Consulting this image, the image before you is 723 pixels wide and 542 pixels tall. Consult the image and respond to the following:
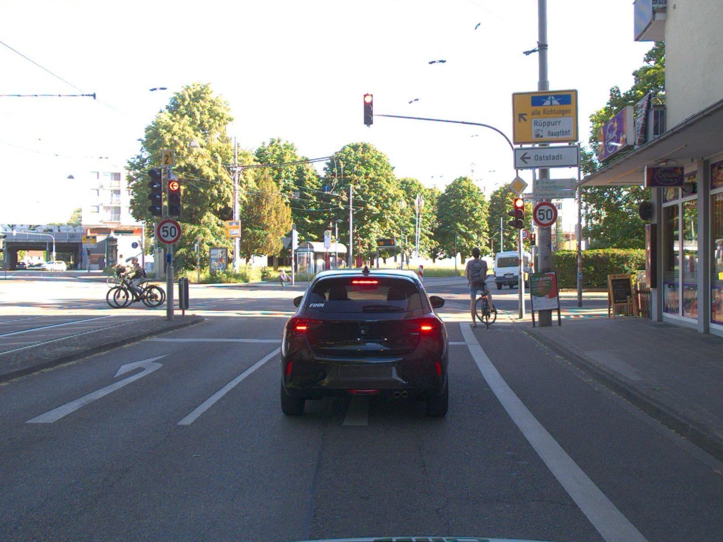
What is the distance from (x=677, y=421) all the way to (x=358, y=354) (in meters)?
3.14

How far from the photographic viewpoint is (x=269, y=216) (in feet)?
206

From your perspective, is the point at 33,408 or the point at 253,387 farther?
the point at 253,387

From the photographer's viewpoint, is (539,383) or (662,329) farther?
(662,329)

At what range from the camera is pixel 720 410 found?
22.9ft

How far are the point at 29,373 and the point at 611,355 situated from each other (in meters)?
8.27

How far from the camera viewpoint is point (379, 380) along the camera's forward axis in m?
6.84

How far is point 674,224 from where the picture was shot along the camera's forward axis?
16422 mm

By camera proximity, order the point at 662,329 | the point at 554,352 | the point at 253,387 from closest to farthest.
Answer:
1. the point at 253,387
2. the point at 554,352
3. the point at 662,329

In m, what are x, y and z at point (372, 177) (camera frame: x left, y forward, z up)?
(-1.09, 74.99, 9.21)

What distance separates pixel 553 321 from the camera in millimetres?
18798

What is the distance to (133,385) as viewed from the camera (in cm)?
921

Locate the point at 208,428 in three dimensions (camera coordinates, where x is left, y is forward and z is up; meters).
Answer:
(1.41, 6.79, -1.38)

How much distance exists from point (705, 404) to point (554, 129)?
11.1 meters

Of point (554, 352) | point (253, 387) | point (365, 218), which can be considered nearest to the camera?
point (253, 387)

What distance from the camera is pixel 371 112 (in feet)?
67.5

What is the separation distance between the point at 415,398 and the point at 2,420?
3.97 meters

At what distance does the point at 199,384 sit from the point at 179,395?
2.78 ft

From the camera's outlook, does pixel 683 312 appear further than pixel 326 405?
Yes

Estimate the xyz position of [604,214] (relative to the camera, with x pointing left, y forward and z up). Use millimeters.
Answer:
(-13933, 41319, 3066)

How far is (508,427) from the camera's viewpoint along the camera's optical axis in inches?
270

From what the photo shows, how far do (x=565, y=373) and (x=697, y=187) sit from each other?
6.27 m

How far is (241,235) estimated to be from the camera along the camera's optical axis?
5502 centimetres
